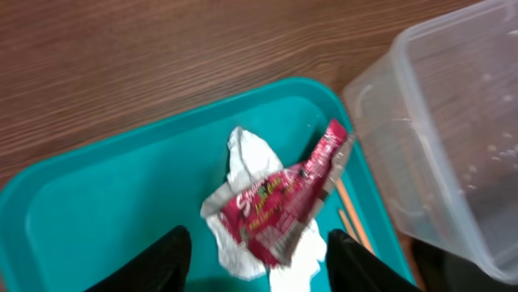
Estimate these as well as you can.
How close are the fingertips to the teal serving tray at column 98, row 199, distance-wise?
7.2 inches
Sideways adjustment for the red wrapper?
right 0.2 inches
How far should I advance the hand so its fingertips are level with the red wrapper?
3.6 inches
